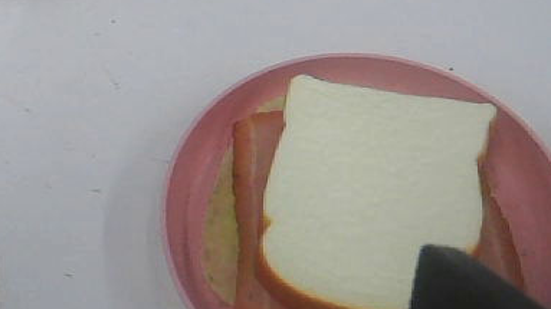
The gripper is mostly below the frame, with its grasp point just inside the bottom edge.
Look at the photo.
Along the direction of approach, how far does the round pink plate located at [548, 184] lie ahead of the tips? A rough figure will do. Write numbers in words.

twenty-four centimetres

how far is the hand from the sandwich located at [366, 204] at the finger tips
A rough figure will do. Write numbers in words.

twenty-four centimetres

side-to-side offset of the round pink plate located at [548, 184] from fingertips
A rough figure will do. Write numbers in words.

nineteen centimetres right

